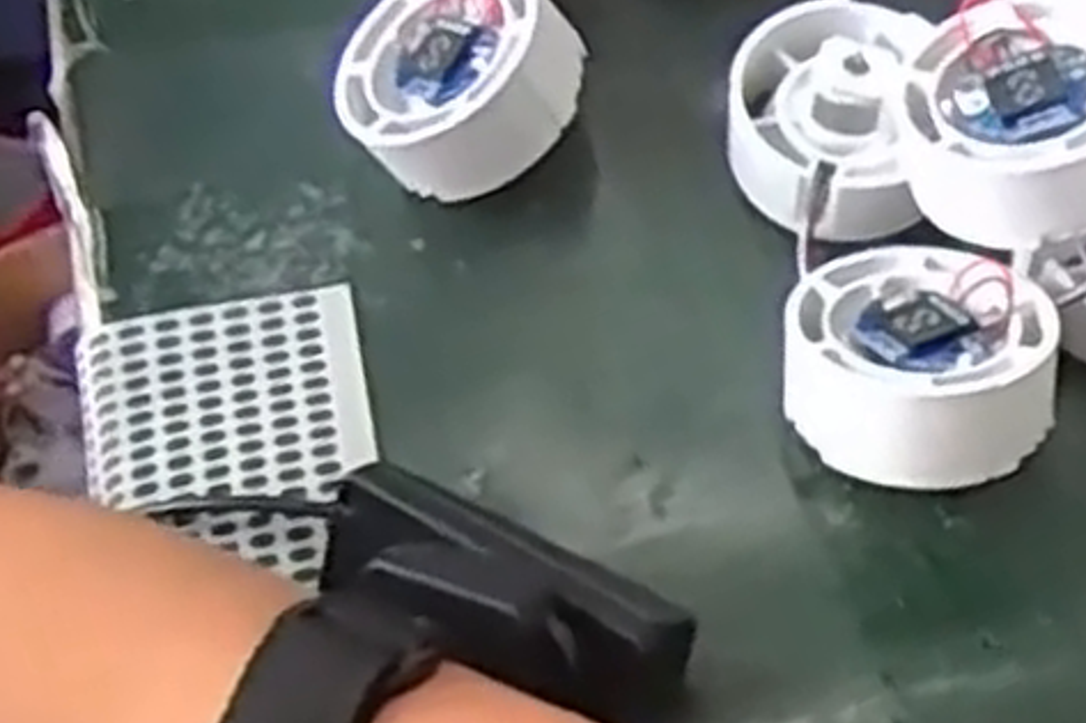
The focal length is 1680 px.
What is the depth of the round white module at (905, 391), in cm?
34.6
